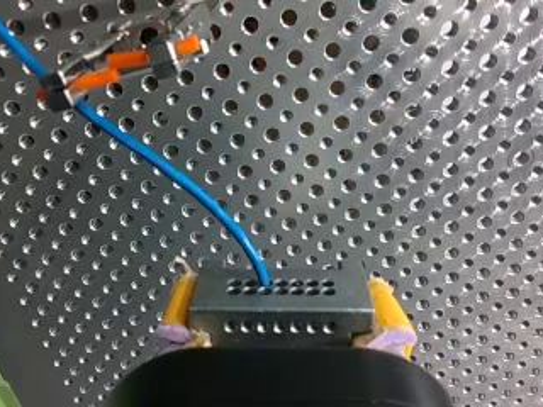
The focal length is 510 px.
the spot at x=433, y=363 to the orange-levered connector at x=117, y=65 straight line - 33.8 cm
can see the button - no
